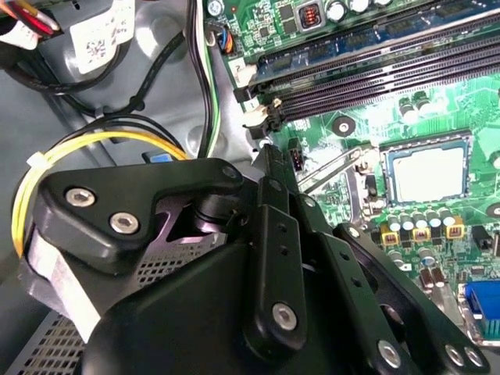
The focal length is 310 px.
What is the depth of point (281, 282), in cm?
7.2
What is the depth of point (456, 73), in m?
0.13
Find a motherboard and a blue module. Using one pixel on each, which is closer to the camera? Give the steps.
Motherboard: pixel (376, 91), depth: about 14.4 cm
Blue module: pixel (481, 293), depth: about 21.2 cm
Depths: 14.4 < 21.2
Closer to the camera: motherboard
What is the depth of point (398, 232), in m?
0.20
